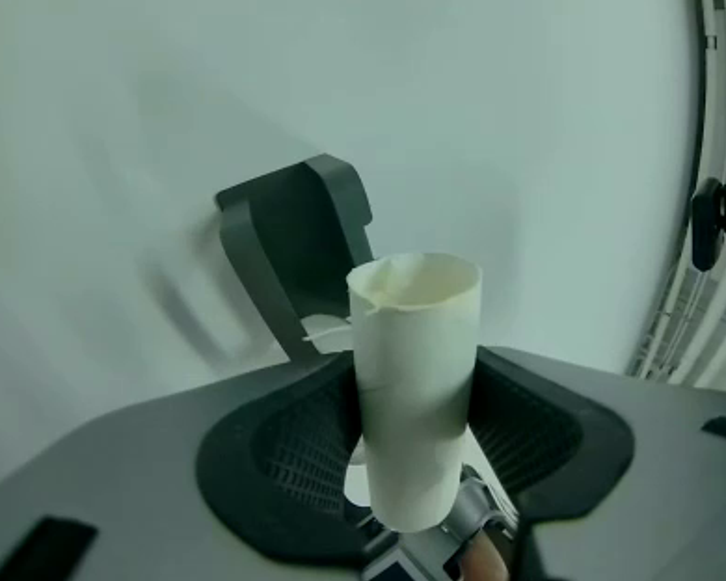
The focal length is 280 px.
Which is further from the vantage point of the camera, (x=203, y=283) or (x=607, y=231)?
(x=607, y=231)

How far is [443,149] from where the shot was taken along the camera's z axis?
0.25 meters

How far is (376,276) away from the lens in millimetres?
94

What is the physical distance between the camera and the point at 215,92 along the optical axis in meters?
0.17

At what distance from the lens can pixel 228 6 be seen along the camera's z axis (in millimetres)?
133

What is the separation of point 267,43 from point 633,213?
2.704ft

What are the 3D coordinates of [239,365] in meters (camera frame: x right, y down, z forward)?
(-0.129, 0.082, 0.296)

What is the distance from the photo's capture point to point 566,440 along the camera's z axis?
0.05 m

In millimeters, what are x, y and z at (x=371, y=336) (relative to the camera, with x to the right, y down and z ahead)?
(2, 13, 79)

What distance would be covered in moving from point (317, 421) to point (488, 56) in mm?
339

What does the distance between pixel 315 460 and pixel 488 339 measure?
1.433ft

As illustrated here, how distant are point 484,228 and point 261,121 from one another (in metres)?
0.28

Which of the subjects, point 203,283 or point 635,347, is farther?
point 635,347

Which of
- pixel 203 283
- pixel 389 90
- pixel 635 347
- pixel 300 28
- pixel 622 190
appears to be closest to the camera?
pixel 300 28

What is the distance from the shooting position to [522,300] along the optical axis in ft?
1.44

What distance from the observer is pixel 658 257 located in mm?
735

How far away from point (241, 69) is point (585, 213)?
22.11 inches

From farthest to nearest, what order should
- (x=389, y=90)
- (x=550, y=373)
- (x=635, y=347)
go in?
(x=635, y=347) → (x=389, y=90) → (x=550, y=373)

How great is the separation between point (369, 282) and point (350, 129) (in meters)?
0.18

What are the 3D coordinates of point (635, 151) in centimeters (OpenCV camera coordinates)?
(60.7, -27.9, 39.9)

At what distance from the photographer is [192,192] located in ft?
0.65

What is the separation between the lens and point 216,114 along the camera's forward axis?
175 mm

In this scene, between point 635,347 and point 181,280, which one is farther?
point 635,347
